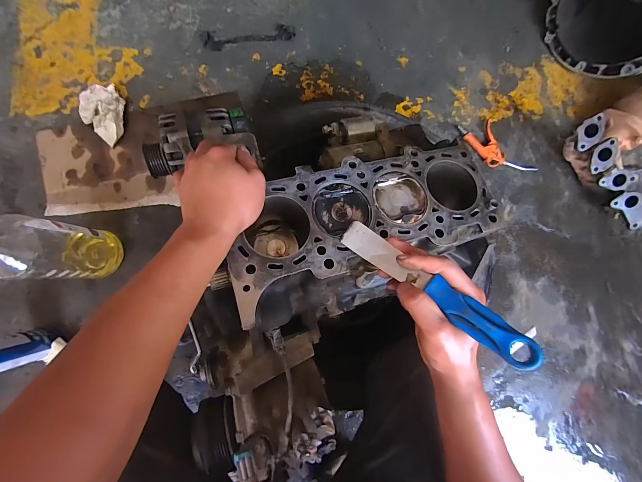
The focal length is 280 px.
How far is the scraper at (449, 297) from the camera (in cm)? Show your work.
Endpoints: (347, 230), (540, 366)
Physical size ≈ 23.4 cm
Size in the image = √((540 − 347)² + (366 − 230)²) = 236 px
Depth = focal length × physical size ÷ size in the image = 280 × 23.4 ÷ 236 = 27.8 cm
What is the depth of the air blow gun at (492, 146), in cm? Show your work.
Endpoints: (456, 126), (538, 170)
Physical size ≈ 24.9 cm
Size in the image = √((538 − 456)² + (170 − 126)²) = 93 px
Depth = focal length × physical size ÷ size in the image = 280 × 24.9 ÷ 93 = 75.0 cm
